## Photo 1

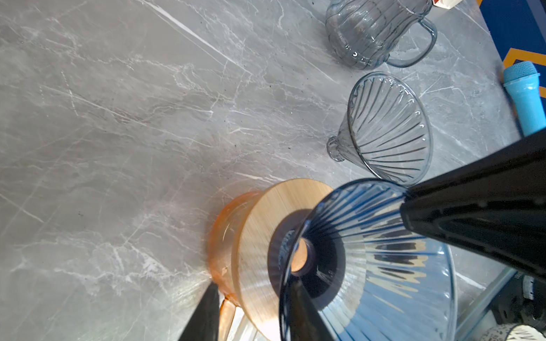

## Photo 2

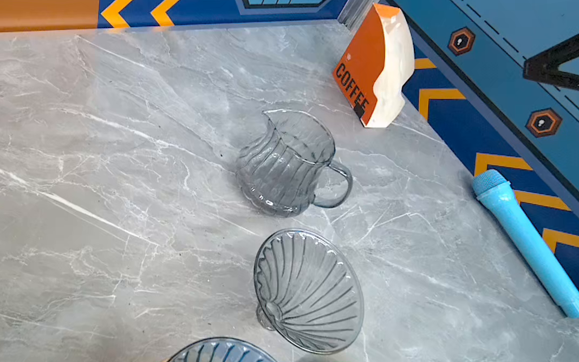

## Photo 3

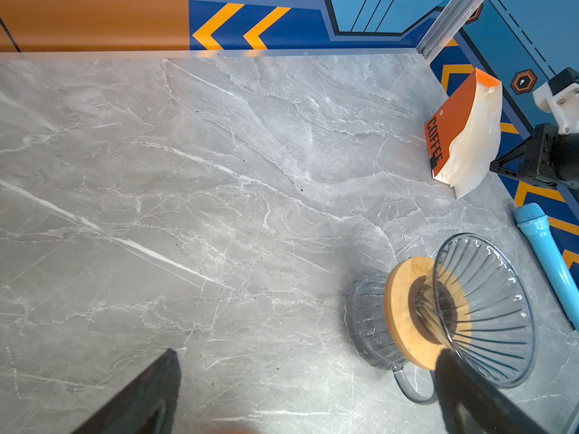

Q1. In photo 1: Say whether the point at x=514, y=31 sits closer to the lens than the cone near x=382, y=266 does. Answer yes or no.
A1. no

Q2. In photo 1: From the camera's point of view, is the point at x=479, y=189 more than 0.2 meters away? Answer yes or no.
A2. no

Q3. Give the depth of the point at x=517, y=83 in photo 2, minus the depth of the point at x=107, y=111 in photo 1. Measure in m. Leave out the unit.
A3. 0.549

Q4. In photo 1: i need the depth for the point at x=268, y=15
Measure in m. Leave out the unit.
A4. 0.304

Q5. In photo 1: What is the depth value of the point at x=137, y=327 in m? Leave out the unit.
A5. 0.195

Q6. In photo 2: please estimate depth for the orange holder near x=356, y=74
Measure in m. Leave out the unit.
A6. 0.684

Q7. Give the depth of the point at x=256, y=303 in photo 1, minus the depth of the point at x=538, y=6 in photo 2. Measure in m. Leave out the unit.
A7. -0.580

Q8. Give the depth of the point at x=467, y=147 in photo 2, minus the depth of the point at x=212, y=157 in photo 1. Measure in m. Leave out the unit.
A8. 0.584

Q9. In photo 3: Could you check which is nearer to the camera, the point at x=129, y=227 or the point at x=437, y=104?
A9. point at x=129, y=227

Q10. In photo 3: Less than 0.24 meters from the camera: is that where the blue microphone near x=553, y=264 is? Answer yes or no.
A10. no

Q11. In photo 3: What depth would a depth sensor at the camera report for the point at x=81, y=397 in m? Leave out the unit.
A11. 0.242

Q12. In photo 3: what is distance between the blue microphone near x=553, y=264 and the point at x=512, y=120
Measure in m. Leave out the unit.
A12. 0.305

